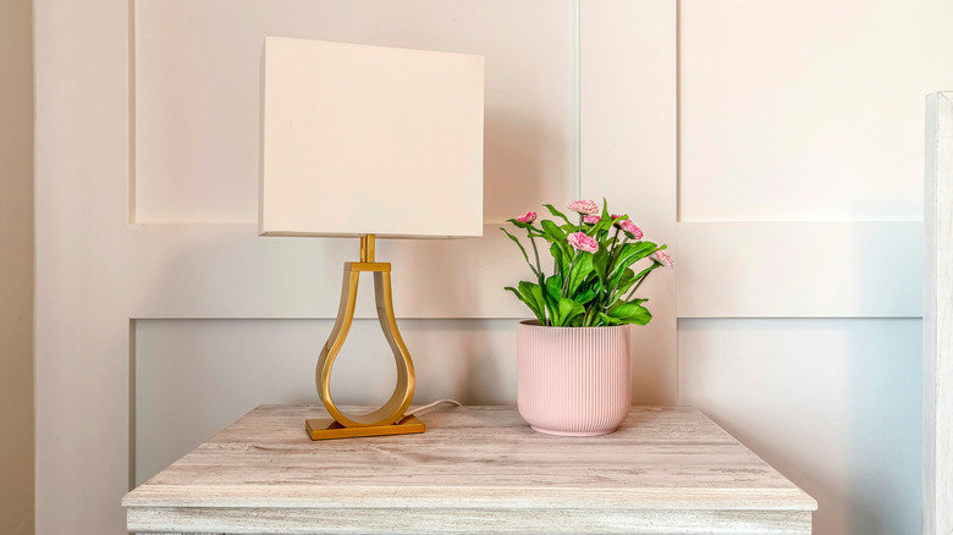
In real life, the lamp stand is about 1 foot long.
The lamp base plate sits 4 feet from the camera.
In this image, the depth of the lamp stand is roughly 4 feet.
Comparing the wood table top with the table lamp by longest dimension, the larger is the wood table top.
